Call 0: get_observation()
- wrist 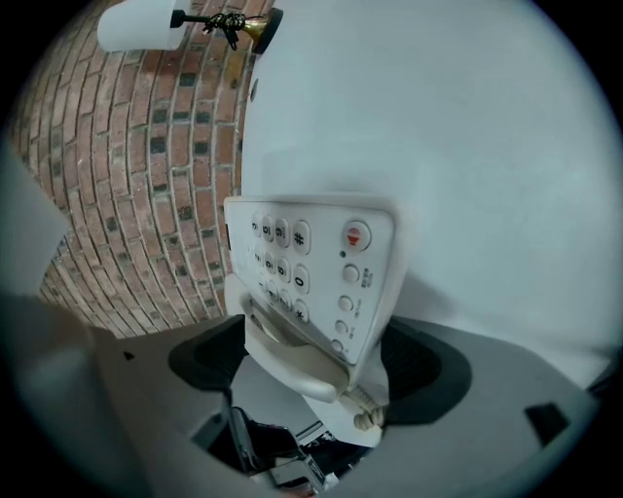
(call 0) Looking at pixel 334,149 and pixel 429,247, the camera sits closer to pixel 429,247.
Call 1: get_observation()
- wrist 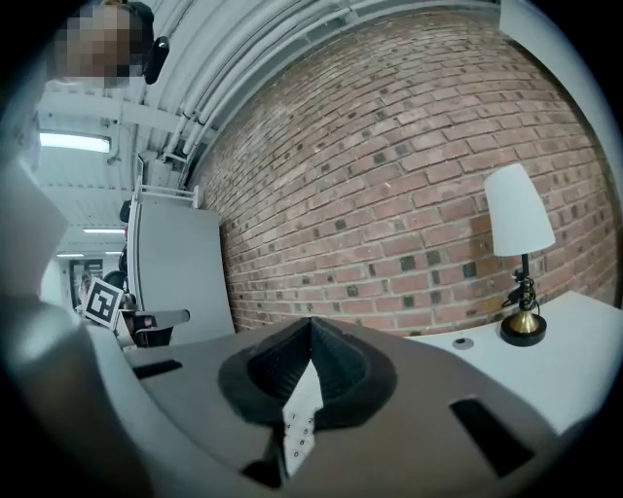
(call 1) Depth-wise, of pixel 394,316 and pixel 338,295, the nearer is pixel 394,316.
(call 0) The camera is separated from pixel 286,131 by 17.3 cm.
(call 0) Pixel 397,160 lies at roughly 9.2 cm from the camera.
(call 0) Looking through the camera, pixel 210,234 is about 39.9 cm away.
